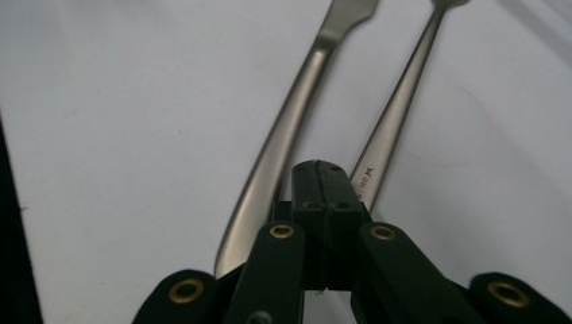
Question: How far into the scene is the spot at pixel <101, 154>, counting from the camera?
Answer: approximately 0.126m

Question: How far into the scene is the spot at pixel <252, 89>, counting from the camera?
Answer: approximately 0.131m

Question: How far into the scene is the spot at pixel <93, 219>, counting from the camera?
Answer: approximately 0.116m

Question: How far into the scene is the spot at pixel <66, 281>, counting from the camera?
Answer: approximately 0.108m

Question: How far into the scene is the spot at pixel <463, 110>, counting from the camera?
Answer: approximately 0.120m

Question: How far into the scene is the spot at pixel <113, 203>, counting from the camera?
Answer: approximately 0.117m

